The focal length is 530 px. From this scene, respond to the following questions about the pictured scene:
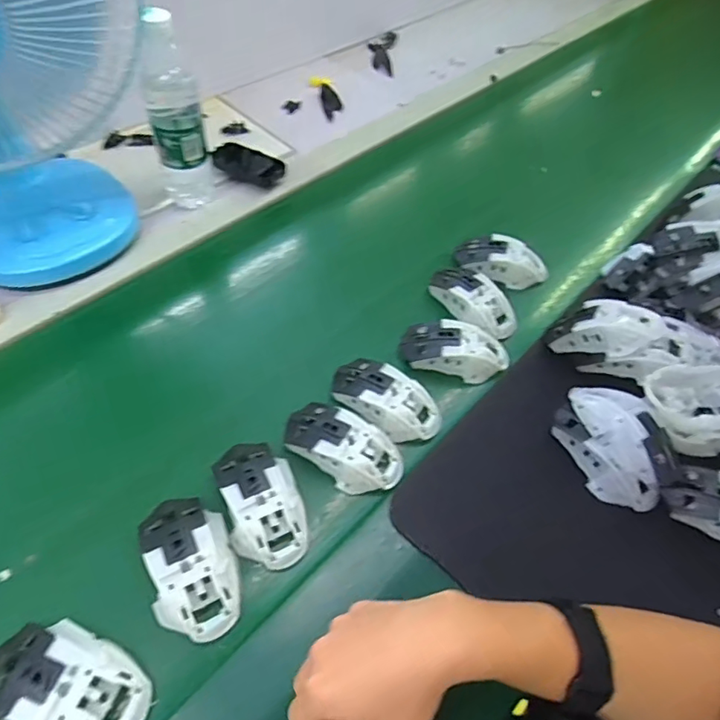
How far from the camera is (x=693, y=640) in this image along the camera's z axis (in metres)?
0.351

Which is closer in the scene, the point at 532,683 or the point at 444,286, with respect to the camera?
the point at 532,683

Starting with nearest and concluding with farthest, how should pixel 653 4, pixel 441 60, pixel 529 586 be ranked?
pixel 529 586, pixel 441 60, pixel 653 4

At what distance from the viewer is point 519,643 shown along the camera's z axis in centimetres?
33.4

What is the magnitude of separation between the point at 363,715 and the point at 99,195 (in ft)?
1.978

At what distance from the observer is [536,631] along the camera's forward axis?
33.8 centimetres

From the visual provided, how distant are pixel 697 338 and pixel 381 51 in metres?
0.817

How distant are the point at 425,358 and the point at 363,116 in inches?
20.56

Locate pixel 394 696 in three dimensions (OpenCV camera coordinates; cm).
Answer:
(2.0, 19.9, 31.4)

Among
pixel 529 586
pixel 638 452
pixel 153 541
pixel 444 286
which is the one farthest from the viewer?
pixel 444 286

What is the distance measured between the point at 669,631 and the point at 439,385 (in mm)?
299

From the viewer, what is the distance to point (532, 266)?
0.663 metres

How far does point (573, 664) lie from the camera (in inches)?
12.79

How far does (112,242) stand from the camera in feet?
2.074

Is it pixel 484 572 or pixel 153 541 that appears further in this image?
pixel 484 572

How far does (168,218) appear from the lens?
2.297 ft

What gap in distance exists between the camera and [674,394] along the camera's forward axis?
520mm

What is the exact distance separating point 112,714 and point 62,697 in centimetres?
3.7

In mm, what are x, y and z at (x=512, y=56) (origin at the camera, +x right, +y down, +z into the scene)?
(296, -589, 1029)

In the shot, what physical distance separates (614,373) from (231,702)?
1.525ft

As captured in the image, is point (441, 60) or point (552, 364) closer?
point (552, 364)

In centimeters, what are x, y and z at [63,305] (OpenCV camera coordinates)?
(-33.7, -6.2, 60.3)

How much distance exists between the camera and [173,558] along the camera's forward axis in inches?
16.21
